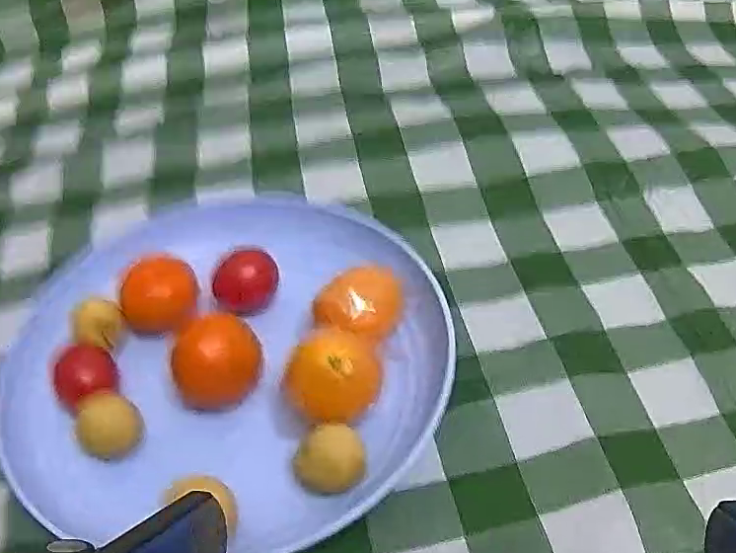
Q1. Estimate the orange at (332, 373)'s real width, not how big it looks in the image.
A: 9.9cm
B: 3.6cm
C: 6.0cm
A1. B

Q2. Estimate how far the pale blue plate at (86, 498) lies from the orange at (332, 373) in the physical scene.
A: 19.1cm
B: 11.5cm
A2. B

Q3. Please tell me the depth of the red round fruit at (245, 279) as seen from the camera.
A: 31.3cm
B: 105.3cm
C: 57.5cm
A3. A

